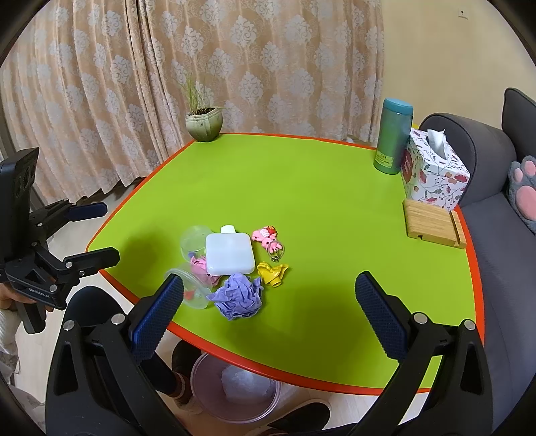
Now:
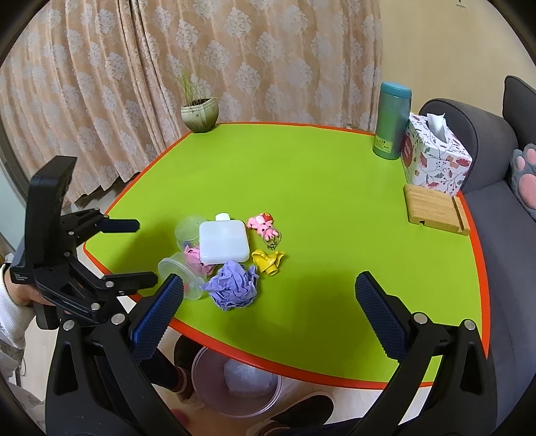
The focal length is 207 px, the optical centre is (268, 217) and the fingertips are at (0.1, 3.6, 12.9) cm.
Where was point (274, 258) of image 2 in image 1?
[278, 271]
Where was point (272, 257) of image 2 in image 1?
[277, 269]
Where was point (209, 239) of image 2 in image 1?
[215, 251]
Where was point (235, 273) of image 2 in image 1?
[241, 284]
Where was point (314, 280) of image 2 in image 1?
[316, 291]
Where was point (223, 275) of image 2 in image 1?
[229, 286]
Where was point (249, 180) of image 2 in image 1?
[253, 192]
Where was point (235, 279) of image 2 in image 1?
[241, 290]
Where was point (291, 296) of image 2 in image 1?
[294, 307]
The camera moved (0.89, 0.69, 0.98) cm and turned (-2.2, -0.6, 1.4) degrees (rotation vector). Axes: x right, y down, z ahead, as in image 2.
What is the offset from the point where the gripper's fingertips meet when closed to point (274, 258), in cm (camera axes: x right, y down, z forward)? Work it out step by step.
In image 1: (278, 271)
Lens distortion: small
With the camera's turn undone = (278, 271) rotated by (2.2, 0.6, -1.4) degrees = (281, 262)
Shift in x = 281 − 274 = 7 px, too small to triangulate
Estimated depth ≈ 22.4 cm
Right of the camera = (x − centre x) × depth / focal length = (274 − 268) × 22.4 / 207 = 0.6 cm
Down from the camera = (y − centre y) × depth / focal length = (258 − 217) × 22.4 / 207 = 4.4 cm
From the fingertips = (right, down, depth) − fingertips = (0.6, 4.4, 22.4) − (0.1, 3.6, 12.9) = (0.5, 0.8, 9.5) cm
Would the fingertips close on that exact spot? no
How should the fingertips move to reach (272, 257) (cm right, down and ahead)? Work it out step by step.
In image 1: (277, 269)
Lens distortion: small
With the camera's turn undone = (277, 269) rotated by (2.2, 0.6, -1.4) degrees = (280, 260)
Shift in x = 280 − 272 = 8 px, too small to triangulate
Estimated depth ≈ 22.5 cm
Right of the camera = (x − centre x) × depth / focal length = (272 − 268) × 22.5 / 207 = 0.4 cm
Down from the camera = (y − centre y) × depth / focal length = (257 − 217) × 22.5 / 207 = 4.3 cm
From the fingertips = (right, down, depth) − fingertips = (0.4, 4.3, 22.5) − (0.1, 3.6, 12.9) = (0.3, 0.7, 9.6) cm
Would the fingertips close on that exact spot? no
